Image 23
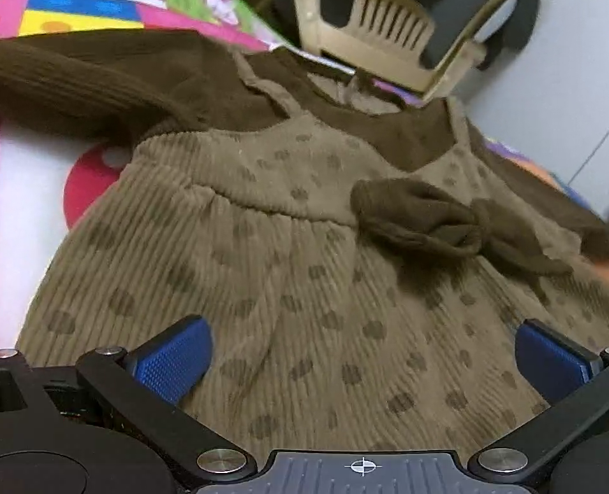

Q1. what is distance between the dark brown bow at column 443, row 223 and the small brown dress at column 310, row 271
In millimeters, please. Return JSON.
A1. {"answer_mm": 87}

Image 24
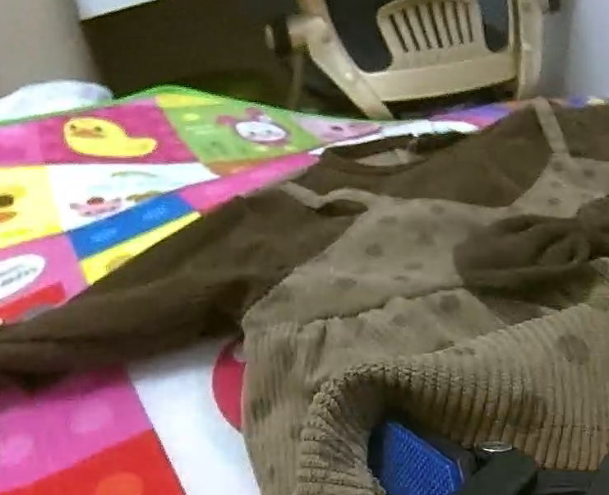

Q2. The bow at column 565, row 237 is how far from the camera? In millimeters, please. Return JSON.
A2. {"answer_mm": 294}

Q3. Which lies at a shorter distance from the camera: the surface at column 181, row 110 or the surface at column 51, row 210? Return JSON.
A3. {"answer": "surface at column 51, row 210"}

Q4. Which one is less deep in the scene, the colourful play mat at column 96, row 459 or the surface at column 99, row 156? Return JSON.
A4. {"answer": "colourful play mat at column 96, row 459"}

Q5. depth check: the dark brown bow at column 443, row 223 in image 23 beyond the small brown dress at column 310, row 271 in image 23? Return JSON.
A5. {"answer": true}

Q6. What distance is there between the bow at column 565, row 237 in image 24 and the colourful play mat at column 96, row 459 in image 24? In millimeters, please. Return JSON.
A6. {"answer_mm": 249}

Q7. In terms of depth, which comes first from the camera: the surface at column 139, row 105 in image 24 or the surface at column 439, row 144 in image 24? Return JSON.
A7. {"answer": "surface at column 439, row 144 in image 24"}

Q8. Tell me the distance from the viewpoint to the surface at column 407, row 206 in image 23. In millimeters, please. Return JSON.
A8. {"answer_mm": 229}

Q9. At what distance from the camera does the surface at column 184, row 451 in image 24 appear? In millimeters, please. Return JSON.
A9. {"answer_mm": 254}

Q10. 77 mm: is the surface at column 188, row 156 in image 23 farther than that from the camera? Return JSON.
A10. {"answer": true}

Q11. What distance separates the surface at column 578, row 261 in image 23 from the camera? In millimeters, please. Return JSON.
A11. {"answer_mm": 302}

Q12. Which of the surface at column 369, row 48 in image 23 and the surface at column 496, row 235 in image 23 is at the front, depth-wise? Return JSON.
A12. {"answer": "surface at column 496, row 235 in image 23"}

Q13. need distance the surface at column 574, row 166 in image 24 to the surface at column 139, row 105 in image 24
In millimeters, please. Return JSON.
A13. {"answer_mm": 662}

